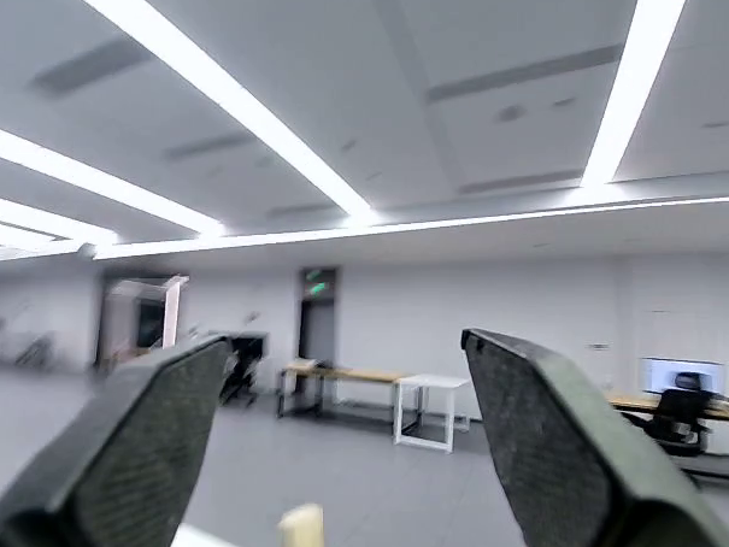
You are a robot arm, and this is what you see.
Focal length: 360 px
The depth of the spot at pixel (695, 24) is one hundred seventy centimetres.
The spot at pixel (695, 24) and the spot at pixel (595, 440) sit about two hundred forty-six centimetres from each other.
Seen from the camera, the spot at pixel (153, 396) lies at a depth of six centimetres.
